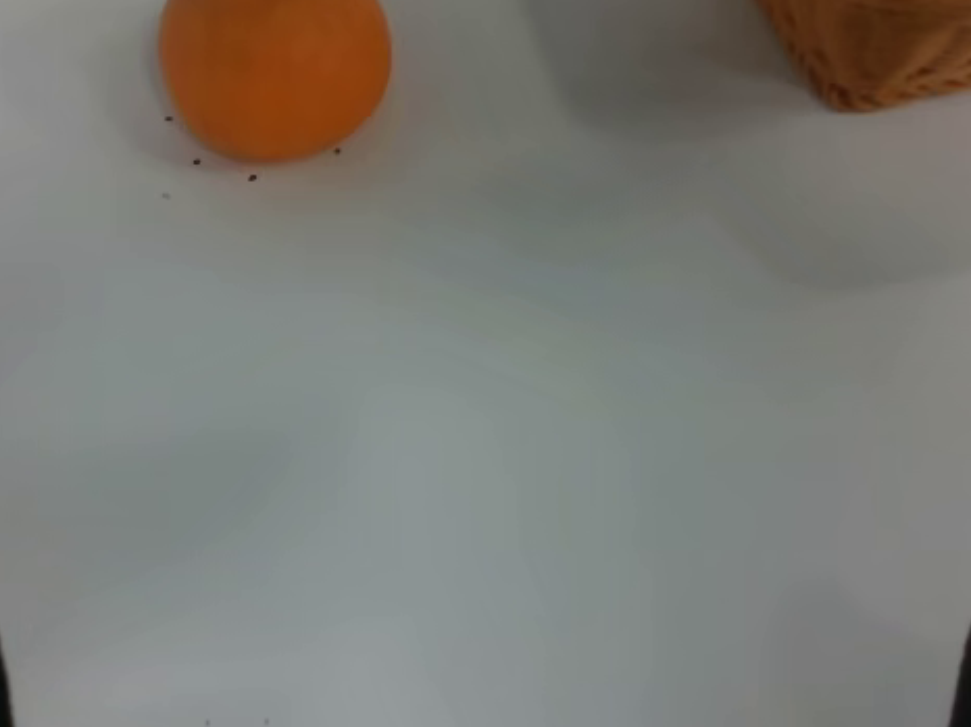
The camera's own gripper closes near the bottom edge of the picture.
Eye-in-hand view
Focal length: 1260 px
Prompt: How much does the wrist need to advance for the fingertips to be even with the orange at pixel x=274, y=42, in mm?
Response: 334

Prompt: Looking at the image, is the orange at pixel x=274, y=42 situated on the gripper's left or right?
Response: left

